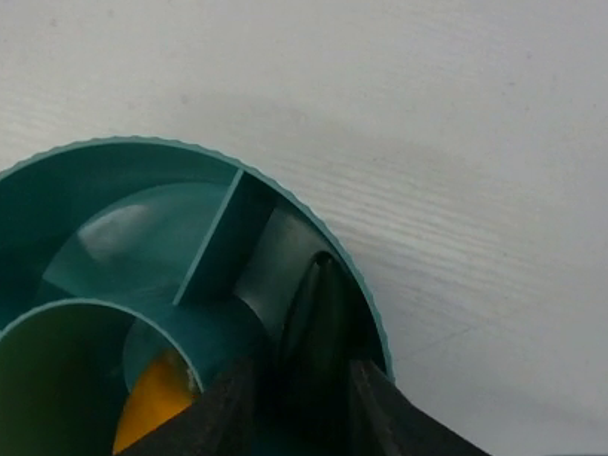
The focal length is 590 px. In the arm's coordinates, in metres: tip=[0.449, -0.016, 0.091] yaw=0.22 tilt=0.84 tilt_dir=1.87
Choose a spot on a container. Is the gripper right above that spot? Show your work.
Container: pixel (46, 239)
Going straight down, the gripper lands at: (309, 354)
Error right in the image ≈ -0.101 m
Error up in the image ≈ 0.039 m
Image right, in the arm's axes = (cos(yaw), sin(yaw)) = (cos(0.22), sin(0.22)) = (0.976, 0.218)
Image up, in the arm's axes = (-sin(yaw), cos(yaw)) = (-0.218, 0.976)
Move = error right × image right + error up × image up = -0.101 × (0.976, 0.218) + 0.039 × (-0.218, 0.976) = (-0.107, 0.016) m
Goal = tip + move = (0.449, -0.016) + (-0.107, 0.016) = (0.342, 0.000) m
Distance to move = √((-0.107)² + 0.016²) = 0.108 m
Lined up (within 0.02 m)? 0.108 ≥ 0.02, so no
